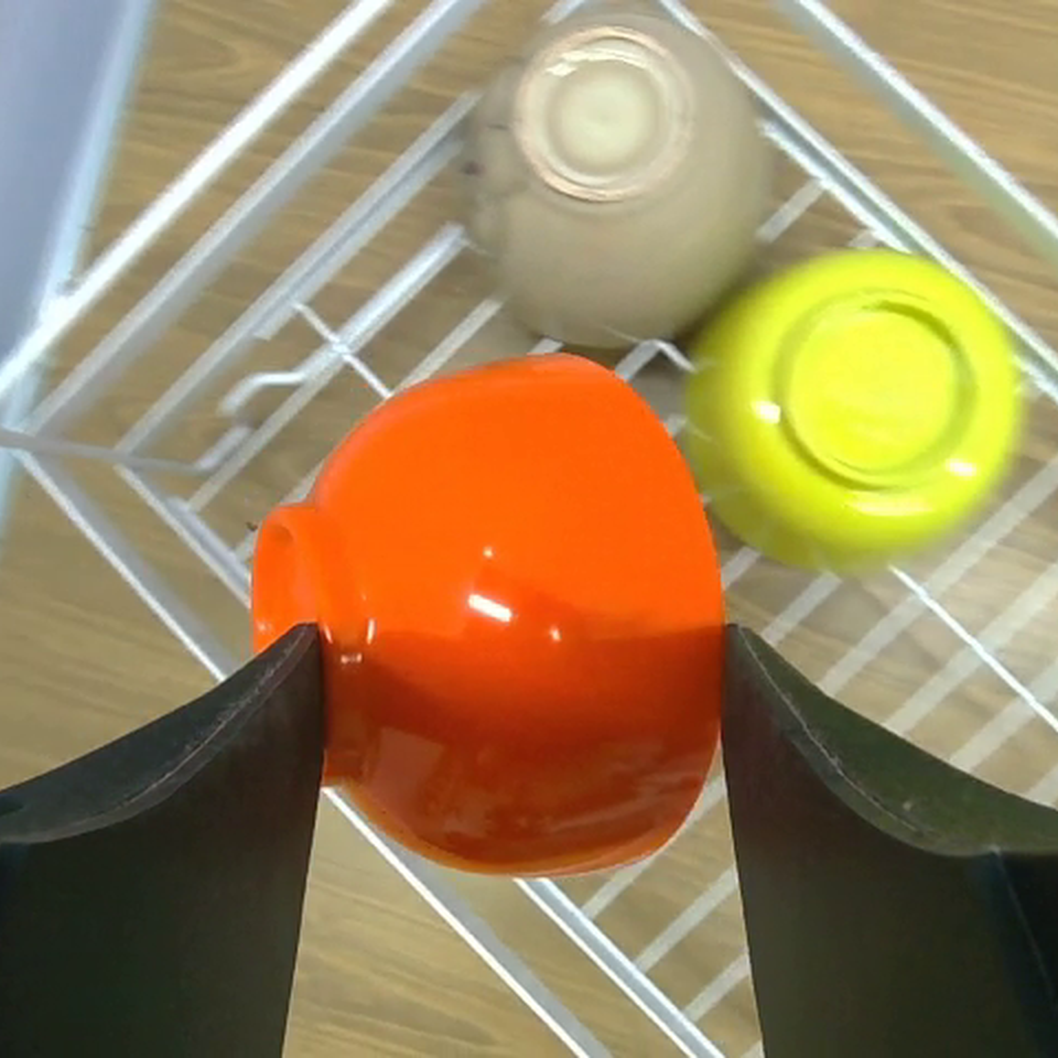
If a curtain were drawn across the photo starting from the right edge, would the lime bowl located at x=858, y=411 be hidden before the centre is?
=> yes
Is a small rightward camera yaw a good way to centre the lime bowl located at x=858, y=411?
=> yes
